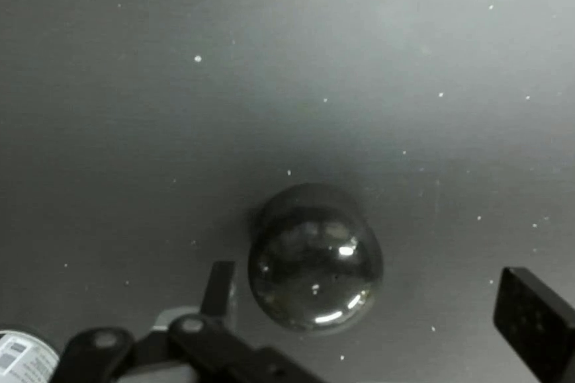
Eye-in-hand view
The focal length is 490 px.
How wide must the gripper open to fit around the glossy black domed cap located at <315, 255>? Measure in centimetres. 5.0 cm.
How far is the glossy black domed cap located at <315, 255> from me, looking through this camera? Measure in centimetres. 17.5 cm.
